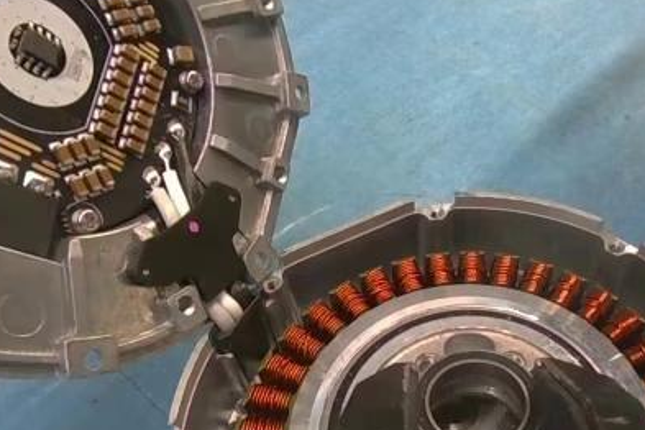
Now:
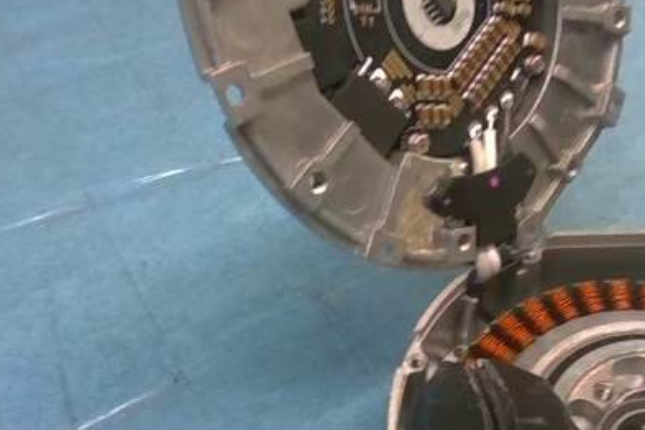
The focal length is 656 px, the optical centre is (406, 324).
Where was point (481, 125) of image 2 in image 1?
[156, 170]
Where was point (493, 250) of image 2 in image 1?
[226, 296]
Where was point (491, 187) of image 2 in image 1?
[193, 234]
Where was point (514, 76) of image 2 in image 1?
[174, 101]
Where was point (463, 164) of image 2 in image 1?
[151, 222]
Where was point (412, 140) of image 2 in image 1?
[76, 219]
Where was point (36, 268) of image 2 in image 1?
out of view
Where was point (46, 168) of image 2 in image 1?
out of view
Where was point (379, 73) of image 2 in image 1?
out of view
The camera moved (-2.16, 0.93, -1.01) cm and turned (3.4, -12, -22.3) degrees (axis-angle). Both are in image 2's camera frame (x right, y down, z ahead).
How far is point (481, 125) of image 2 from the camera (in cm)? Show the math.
Match in image 1: (156, 170)
Lens distortion: small
Without the rotation = (156, 170) rotated by (-3.4, 12, 22.3) degrees = (367, 163)
Disparity in x = 367 - 481 = -114 px
Pixels from centre = 367 - 406 = -39 px
Depth = (focal length * move right - pixels from centre * move ahead) / disparity = (656 * (-2.16) - (-39) * (-1.01)) / (-114) = (-1416.96 - 39.39) / (-114) = -1456.35 / (-114) = 12.8 cm
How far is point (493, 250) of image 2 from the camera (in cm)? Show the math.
Match in image 1: (226, 296)
Lens distortion: small
Without the rotation = (226, 296) rotated by (-3.4, 12, 22.3) degrees = (380, 296)
Disparity in x = 380 - 493 = -113 px
Pixels from centre = 380 - 406 = -26 px
Depth = (focal length * move right - pixels from centre * move ahead) / disparity = (656 * (-2.16) - (-26) * (-1.01)) / (-113) = (-1416.96 - 26.26) / (-113) = -1443.22 / (-113) = 12.8 cm
